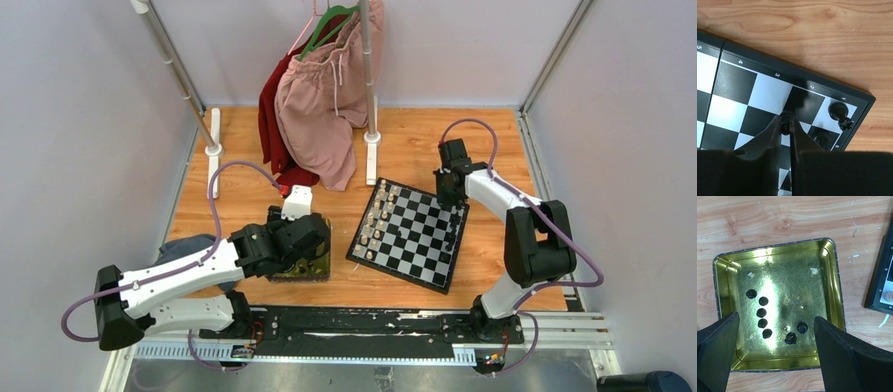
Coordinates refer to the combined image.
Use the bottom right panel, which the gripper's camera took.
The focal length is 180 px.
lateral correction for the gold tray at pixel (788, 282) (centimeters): right 1.7
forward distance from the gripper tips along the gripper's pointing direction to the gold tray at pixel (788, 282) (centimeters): 12.0
